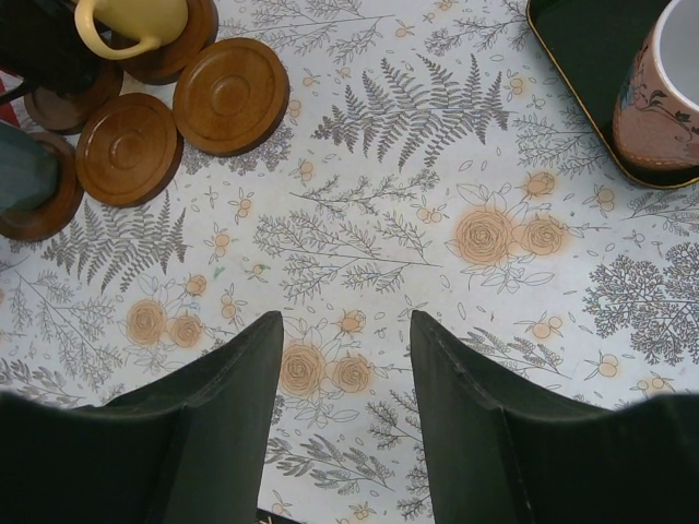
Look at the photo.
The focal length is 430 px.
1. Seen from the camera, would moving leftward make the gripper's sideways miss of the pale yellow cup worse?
no
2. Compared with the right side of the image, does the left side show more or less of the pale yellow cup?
more
